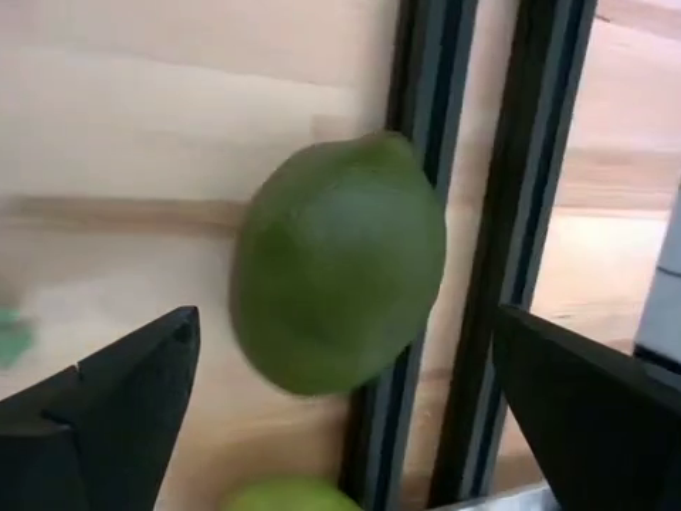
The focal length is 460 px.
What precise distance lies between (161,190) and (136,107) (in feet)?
0.093

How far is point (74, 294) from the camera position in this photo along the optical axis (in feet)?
0.502

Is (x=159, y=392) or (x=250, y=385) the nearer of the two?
(x=159, y=392)

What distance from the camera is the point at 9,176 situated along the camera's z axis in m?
0.138

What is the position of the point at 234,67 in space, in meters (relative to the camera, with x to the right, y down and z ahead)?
(-0.036, -0.065, 0.157)

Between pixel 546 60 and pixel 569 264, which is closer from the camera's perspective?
pixel 546 60

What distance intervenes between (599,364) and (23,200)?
0.527 ft

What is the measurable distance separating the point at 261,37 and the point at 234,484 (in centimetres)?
17.8

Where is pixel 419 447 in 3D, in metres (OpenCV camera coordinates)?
(0.038, 0.092, 0.224)

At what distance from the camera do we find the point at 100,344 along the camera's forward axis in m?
0.160

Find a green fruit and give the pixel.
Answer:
(338, 266)

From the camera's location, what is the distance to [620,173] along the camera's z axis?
225 mm

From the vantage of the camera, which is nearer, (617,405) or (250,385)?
(617,405)

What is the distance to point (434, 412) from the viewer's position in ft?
0.730

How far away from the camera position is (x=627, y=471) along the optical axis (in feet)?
0.231

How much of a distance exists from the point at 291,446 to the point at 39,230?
0.132 m

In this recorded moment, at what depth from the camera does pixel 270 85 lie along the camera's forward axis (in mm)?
162

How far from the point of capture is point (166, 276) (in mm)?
164
